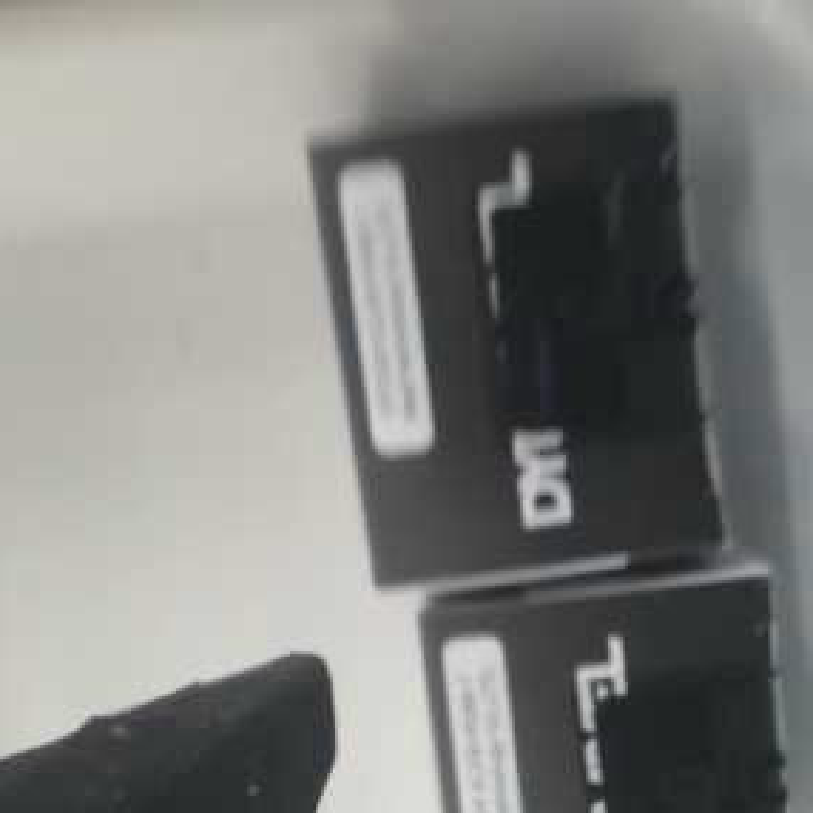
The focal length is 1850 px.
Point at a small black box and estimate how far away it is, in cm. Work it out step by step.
Location: (507, 254)
Edges: (490, 120), (542, 566)
Size in pixels = sqrt((542 - 490)**2 + (566 - 120)**2) = 449 px
Physical size ~ 5.7 cm
Depth = focal length * physical size / size in pixels = 1850 * 5.7 / 449 = 23.5 cm
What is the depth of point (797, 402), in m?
0.278
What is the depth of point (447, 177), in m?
0.236
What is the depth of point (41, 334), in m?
0.283
